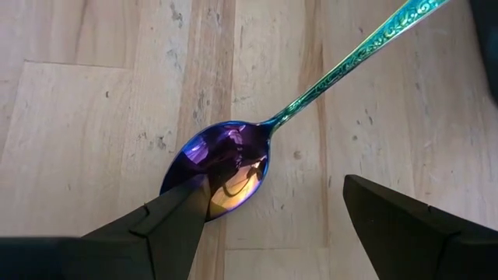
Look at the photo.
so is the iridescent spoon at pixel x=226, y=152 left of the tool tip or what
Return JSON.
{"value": true}
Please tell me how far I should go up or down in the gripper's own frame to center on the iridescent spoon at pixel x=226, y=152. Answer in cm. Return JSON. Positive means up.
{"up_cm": 1.5}
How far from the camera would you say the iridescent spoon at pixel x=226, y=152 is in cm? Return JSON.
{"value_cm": 10.2}
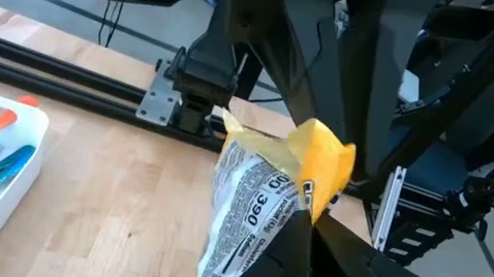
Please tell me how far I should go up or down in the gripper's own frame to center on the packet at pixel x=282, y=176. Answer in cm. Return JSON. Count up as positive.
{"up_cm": 1.1}
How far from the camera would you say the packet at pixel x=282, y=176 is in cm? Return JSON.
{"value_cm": 11.6}
